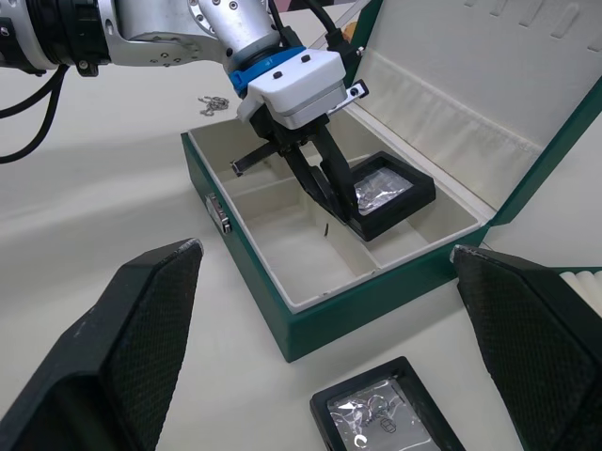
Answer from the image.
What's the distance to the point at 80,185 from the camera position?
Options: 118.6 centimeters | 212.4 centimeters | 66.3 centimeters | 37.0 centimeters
37.0 centimeters

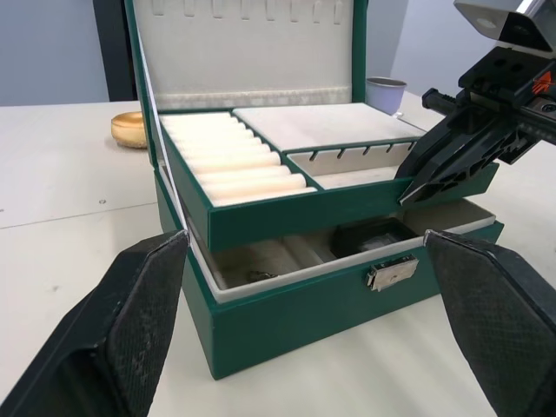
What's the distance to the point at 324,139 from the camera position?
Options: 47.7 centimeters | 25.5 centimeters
25.5 centimeters

